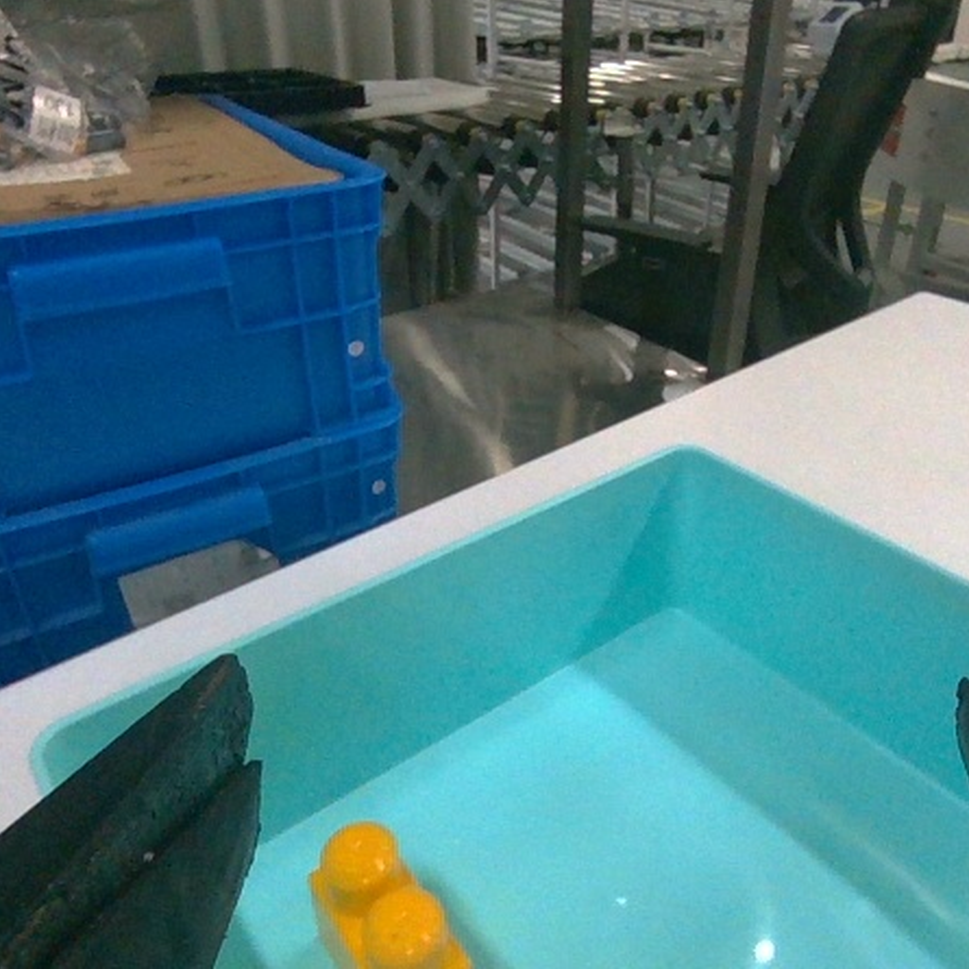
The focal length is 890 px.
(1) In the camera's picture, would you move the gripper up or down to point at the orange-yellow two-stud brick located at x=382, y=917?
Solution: Down
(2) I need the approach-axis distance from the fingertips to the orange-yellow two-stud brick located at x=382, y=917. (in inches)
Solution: 3.5 inches
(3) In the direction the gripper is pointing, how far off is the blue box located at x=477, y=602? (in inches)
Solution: 9.1 inches
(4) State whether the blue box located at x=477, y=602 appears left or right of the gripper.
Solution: Left
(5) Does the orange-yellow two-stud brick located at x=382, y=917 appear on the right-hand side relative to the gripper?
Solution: No
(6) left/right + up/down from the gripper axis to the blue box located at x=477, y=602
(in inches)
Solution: 1.4 inches left, then 7.1 inches down
